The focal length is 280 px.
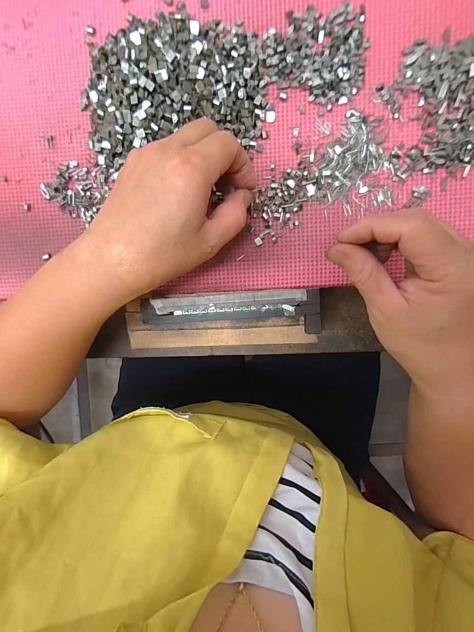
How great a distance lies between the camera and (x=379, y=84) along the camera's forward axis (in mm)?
226

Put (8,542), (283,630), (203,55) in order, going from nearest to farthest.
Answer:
(8,542), (283,630), (203,55)

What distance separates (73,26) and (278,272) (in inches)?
10.48

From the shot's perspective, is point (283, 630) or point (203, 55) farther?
point (203, 55)

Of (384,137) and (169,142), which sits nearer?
(169,142)

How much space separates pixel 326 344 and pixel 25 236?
0.291m

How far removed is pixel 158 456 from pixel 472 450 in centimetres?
22.7

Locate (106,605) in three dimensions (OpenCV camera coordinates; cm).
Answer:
(-6.9, 15.4, 15.1)

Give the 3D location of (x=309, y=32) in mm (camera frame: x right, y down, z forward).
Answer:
(57, -224, 225)

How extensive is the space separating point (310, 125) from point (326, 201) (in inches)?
2.47

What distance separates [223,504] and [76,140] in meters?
0.319

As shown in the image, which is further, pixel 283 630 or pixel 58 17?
pixel 58 17

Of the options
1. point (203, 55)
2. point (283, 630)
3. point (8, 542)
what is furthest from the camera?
point (203, 55)

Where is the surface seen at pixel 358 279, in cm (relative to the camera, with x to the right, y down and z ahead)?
(7.9, -2.3, 18.4)

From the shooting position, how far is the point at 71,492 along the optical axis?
0.176 meters

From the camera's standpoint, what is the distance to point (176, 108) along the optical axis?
212 mm

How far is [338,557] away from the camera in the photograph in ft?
0.623

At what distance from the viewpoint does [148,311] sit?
0.242 meters

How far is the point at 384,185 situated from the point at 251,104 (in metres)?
0.127

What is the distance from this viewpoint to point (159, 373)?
478 millimetres

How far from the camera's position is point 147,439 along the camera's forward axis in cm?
22.3

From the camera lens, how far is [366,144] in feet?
0.756

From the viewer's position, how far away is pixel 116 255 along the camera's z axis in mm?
167
